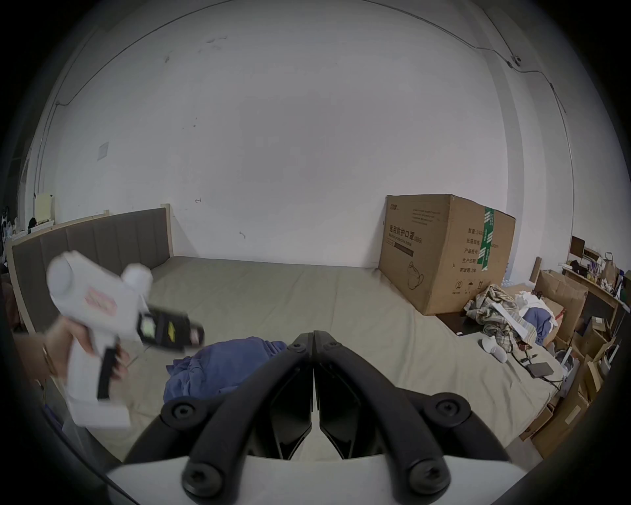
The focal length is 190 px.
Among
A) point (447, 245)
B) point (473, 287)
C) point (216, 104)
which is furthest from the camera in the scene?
point (216, 104)

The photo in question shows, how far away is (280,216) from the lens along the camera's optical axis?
3.720 ft

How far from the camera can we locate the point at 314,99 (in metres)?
0.923

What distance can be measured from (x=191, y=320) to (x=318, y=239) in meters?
0.856

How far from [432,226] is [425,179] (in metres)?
0.633

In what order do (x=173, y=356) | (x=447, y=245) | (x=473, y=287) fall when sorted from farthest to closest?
(x=473, y=287) > (x=447, y=245) > (x=173, y=356)

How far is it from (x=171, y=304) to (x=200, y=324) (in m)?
0.197

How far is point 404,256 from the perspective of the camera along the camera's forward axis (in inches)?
35.60

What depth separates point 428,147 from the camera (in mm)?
1011

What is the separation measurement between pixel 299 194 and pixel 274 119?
520 millimetres

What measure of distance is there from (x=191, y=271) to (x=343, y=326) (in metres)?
0.867

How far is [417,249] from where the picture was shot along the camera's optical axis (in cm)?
78.5

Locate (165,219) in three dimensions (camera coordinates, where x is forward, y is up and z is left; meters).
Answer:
(1.016, 0.236, 1.052)

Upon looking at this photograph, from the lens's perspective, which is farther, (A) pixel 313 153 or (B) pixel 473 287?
(A) pixel 313 153

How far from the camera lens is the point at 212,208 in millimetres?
1097

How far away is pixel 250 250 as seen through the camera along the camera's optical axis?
118.5 centimetres

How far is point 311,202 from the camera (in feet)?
3.673

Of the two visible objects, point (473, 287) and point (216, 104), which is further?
point (216, 104)

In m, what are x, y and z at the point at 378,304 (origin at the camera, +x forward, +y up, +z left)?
(0.748, -0.220, -0.267)

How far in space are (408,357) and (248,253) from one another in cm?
107.6

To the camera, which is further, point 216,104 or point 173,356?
point 216,104

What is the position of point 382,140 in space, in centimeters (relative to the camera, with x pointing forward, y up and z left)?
(101.0, 71.9, -42.7)

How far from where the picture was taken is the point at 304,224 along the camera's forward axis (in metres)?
1.154
